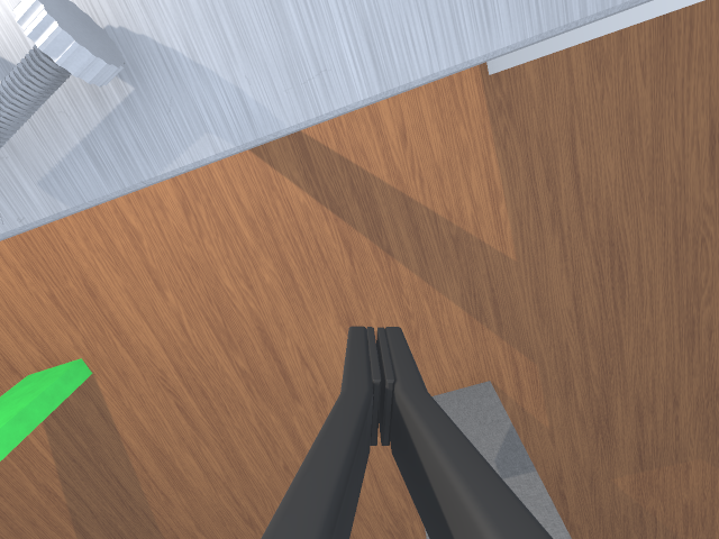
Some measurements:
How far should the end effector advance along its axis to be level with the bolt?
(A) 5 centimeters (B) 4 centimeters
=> B
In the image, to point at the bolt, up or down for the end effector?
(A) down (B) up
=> B
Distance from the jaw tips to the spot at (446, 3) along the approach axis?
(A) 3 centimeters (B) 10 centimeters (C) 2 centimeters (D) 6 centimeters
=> D
